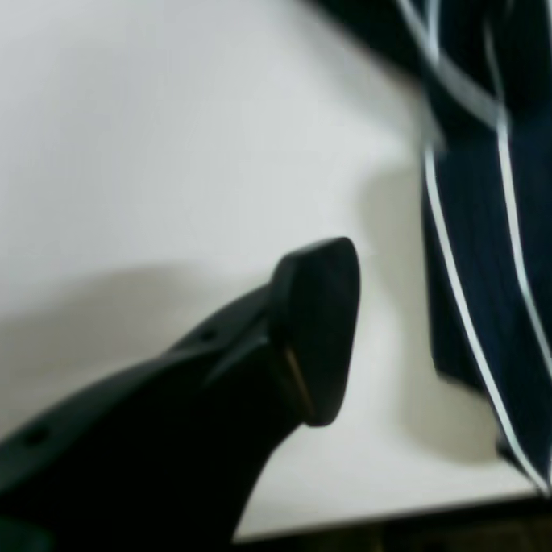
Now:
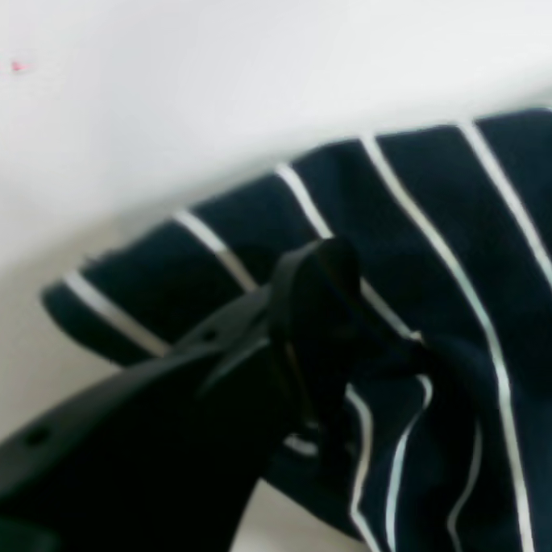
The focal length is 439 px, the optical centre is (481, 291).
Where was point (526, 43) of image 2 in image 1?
out of view
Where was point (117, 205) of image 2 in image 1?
out of view
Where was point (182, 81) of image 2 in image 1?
out of view
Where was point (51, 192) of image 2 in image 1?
out of view
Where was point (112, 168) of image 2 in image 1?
out of view
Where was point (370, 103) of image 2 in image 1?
out of view
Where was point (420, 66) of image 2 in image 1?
out of view
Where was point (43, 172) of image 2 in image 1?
out of view
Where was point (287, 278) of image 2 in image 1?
on the gripper
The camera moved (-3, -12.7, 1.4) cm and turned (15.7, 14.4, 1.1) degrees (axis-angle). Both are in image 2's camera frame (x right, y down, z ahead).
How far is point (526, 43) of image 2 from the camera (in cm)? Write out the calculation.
Match in image 1: out of view, so can't triangulate
Depth by eye: about 16.0 cm
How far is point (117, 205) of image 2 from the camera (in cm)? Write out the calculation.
Match in image 1: out of view, so can't triangulate
Depth by eye: about 14.2 cm
